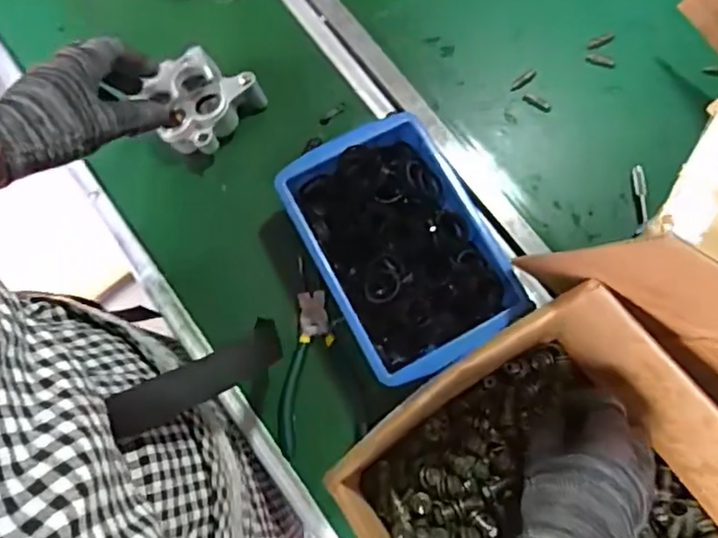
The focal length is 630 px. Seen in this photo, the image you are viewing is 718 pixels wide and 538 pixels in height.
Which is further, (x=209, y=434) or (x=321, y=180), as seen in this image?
(x=321, y=180)

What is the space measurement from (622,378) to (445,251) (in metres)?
0.166

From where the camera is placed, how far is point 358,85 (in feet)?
1.969

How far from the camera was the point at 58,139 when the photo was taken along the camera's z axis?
1.323 ft

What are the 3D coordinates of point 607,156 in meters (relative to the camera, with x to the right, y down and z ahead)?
(0.232, -0.105, 0.570)

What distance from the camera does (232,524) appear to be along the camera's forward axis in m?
0.390

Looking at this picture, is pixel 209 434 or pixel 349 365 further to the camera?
pixel 349 365

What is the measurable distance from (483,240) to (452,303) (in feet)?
0.194

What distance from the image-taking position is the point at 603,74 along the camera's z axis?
0.592m

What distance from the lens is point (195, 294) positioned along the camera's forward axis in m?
0.581

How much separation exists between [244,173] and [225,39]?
0.150m

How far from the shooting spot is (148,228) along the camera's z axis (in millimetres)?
589

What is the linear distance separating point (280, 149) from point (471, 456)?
1.056 ft

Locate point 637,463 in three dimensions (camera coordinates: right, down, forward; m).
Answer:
(0.168, 0.117, 0.373)

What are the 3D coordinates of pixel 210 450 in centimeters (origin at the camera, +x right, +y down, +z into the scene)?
(-9.0, 11.1, 39.7)

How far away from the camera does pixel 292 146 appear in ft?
1.940

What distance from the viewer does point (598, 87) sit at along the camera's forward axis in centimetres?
59.0

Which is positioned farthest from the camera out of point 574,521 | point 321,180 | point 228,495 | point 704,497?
point 321,180

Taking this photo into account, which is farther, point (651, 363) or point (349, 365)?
point (349, 365)

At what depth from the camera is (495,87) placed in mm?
593

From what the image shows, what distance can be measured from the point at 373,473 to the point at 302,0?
0.458m

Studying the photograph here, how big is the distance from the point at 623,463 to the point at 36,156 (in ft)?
1.325

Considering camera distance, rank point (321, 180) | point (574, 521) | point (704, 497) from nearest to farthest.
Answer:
1. point (574, 521)
2. point (704, 497)
3. point (321, 180)
